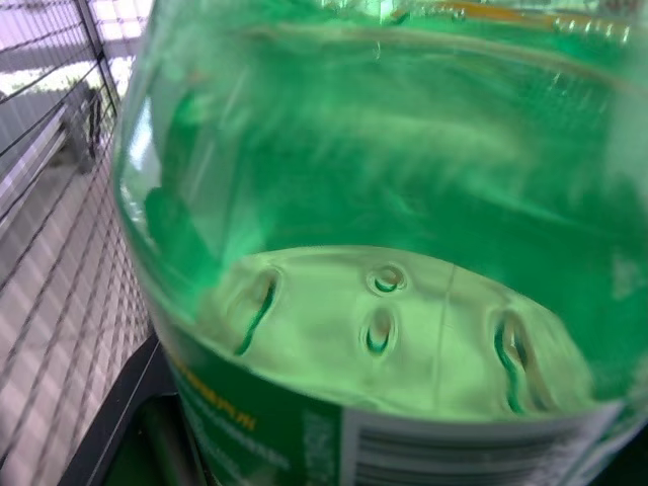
**Can you measure the spot at pixel (243, 438) to the spot at pixel (537, 461)? In mm, please. A rough figure will do. Leave out the unit.**
66

**Can you measure the spot at pixel (298, 463) to the spot at pixel (312, 404)? In mm, please. A rough figure will do. Leave out the unit.**
18

**Can you measure the spot at pixel (410, 423) to the spot at pixel (440, 437)? In mm, please. A rough figure will do. Leave out the unit.**
8

**Camera distance of the spot at pixel (410, 423)? In mm, please. A rough figure will do. Leave out the unit.**
75

